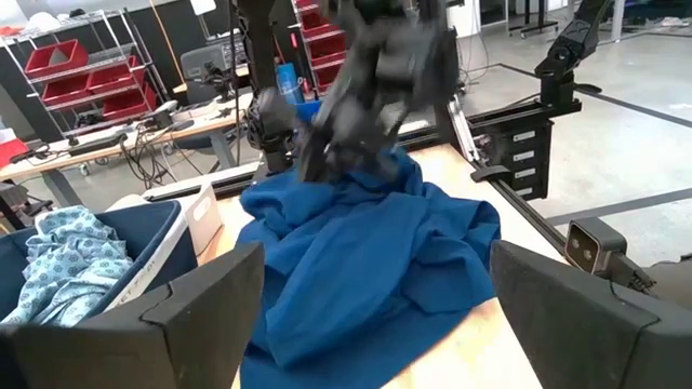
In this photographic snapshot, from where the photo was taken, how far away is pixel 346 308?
303mm

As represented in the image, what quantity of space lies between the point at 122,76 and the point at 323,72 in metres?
2.327

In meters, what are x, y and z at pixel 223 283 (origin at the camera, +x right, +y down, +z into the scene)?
(-0.028, 0.019, 0.078)

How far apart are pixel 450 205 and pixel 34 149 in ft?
9.161

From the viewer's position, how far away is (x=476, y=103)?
333.3 cm

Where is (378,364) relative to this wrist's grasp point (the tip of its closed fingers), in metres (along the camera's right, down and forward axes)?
(0.017, 0.134, 0.210)

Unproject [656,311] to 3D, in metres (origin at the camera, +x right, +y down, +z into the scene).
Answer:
(0.055, 0.020, 0.062)

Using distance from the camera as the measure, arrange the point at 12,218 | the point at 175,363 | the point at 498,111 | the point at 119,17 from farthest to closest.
the point at 119,17
the point at 12,218
the point at 498,111
the point at 175,363

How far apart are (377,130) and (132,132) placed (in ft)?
6.918

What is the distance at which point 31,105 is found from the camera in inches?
164.78

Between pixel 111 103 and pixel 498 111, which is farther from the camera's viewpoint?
pixel 111 103

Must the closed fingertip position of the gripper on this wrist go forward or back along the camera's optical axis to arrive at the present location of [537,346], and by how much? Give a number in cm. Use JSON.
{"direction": "back", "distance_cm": 2.5}

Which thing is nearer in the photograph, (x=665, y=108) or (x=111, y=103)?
(x=665, y=108)

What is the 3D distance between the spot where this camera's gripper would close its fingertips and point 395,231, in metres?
0.249

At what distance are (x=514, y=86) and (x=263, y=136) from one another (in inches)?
137.83

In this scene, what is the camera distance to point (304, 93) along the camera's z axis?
3.843 meters

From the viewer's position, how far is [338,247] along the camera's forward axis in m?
0.337

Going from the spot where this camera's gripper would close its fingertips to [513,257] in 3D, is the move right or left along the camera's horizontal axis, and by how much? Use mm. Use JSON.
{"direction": "right", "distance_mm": 34}

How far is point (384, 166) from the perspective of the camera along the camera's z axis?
399 millimetres

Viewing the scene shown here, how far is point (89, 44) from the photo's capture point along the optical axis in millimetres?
3943

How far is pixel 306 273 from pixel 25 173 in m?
2.403

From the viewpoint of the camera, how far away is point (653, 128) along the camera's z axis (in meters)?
2.339

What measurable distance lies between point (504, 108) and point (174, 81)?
4610 millimetres

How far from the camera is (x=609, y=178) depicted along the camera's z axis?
196.5cm

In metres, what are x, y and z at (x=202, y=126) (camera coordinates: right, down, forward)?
(-0.768, -0.374, 1.833)

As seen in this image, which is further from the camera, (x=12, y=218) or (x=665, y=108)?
(x=665, y=108)

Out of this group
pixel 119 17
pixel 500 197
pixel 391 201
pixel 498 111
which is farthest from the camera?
pixel 119 17
